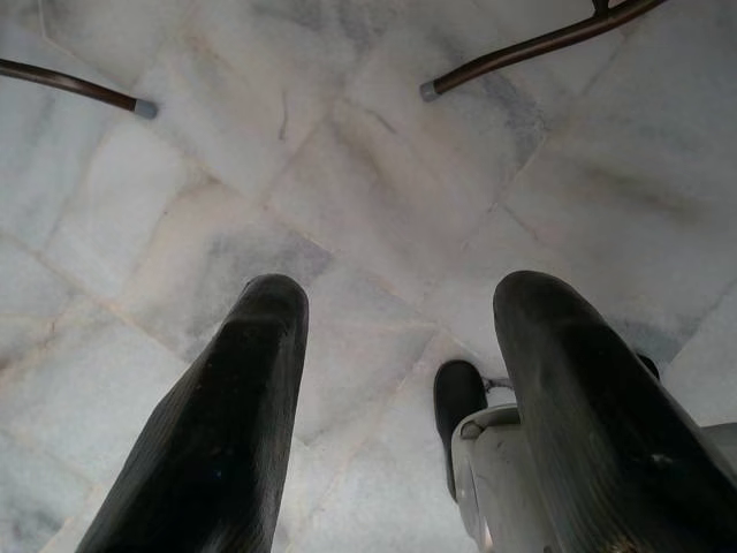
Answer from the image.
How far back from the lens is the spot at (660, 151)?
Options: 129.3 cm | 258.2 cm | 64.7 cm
64.7 cm

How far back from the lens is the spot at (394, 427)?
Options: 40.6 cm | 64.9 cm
64.9 cm

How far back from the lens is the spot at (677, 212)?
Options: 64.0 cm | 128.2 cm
64.0 cm

